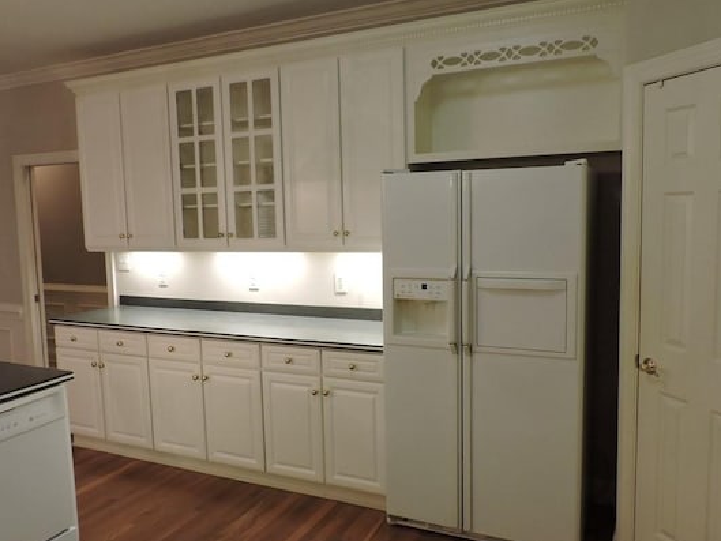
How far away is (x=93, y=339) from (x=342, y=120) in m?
2.04

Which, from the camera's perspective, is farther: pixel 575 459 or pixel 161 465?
pixel 161 465

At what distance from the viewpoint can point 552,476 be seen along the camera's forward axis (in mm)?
2501

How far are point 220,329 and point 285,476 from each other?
89 cm

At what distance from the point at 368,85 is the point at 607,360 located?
182 centimetres

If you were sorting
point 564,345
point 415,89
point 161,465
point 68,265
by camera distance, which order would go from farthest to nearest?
point 68,265, point 161,465, point 415,89, point 564,345

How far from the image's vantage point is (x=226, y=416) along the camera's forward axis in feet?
10.7

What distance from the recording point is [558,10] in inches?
105

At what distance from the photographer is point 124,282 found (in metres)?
4.18

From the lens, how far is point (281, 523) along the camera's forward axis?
2.87 metres

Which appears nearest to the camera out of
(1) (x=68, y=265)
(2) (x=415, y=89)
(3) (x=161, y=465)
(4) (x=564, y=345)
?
(4) (x=564, y=345)

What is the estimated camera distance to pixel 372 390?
2886 millimetres

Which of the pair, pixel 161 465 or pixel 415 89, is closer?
pixel 415 89

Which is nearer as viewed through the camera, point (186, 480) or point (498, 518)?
point (498, 518)

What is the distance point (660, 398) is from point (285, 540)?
174cm

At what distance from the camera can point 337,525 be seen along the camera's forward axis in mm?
2861

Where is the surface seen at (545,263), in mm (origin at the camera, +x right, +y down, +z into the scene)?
(752, -27, 2428)

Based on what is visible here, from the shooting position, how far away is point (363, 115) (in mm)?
3029

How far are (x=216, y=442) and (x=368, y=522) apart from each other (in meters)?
0.99

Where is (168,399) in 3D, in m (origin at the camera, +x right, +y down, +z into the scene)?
(-1.13, 0.76, 3.41)

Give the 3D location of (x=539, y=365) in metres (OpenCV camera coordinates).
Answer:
(0.74, 0.40, 2.48)

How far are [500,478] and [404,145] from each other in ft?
5.35

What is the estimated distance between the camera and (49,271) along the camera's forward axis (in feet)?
20.7
